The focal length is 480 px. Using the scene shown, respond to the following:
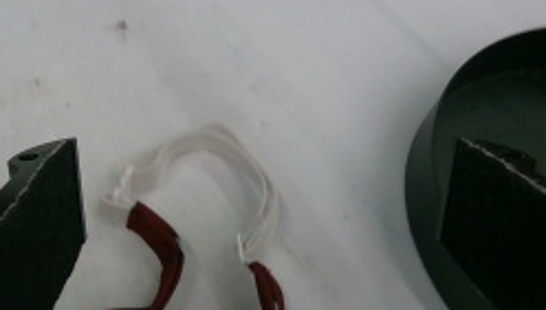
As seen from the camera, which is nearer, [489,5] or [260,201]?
[260,201]

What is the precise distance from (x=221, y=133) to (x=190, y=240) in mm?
49

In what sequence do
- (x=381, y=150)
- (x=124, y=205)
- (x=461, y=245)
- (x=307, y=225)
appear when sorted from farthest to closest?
(x=381, y=150) → (x=307, y=225) → (x=124, y=205) → (x=461, y=245)

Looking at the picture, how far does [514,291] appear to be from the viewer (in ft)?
0.284

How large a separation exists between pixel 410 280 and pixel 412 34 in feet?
0.414

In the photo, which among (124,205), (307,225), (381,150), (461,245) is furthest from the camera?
(381,150)

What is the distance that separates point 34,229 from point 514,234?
0.080 m

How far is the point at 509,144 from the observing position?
0.221m

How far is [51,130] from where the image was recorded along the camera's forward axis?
19.6 centimetres

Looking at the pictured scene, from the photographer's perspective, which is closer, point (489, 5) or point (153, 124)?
point (153, 124)

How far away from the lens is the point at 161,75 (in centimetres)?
21.8

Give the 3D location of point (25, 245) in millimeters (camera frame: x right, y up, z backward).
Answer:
(-39, -14, -71)

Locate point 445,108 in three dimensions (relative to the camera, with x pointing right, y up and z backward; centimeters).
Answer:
(7.6, 2.1, -22.4)

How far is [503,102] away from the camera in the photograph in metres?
0.232

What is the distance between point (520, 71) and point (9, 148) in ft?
0.765

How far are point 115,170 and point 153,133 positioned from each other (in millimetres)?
23

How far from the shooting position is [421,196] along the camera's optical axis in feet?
0.615

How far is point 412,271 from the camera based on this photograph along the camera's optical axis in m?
0.187

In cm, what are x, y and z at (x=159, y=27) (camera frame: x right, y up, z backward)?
(-5.7, 6.4, -23.2)

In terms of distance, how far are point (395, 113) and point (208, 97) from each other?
84 mm

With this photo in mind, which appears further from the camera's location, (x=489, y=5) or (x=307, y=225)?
(x=489, y=5)

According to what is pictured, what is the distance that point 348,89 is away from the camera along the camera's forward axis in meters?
0.227

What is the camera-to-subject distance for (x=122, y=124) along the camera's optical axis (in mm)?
202
